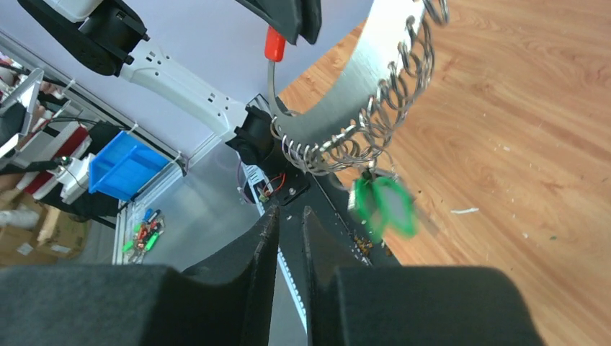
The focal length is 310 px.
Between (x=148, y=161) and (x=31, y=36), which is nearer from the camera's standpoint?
(x=31, y=36)

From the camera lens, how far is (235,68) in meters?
0.811

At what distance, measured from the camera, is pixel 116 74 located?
1.451 ft

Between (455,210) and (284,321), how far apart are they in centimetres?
29.6

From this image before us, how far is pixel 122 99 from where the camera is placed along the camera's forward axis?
73.8 centimetres

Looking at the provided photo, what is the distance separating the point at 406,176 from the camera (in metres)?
0.484

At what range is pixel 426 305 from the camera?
31 mm

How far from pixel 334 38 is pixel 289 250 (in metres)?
0.584

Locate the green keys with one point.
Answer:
(385, 205)

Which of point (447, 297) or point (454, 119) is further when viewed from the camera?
point (454, 119)

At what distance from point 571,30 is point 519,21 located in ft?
0.266

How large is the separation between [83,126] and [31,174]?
0.986 feet

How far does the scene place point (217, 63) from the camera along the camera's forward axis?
78.6 centimetres

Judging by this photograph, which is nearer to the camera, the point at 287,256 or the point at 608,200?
the point at 608,200

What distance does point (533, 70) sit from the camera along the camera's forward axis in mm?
460

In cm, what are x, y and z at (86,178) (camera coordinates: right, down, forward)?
(-85.6, 2.8, 121.7)

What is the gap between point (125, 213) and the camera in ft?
3.118

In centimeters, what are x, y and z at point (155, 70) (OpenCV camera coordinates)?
(-21.9, -15.0, 45.6)
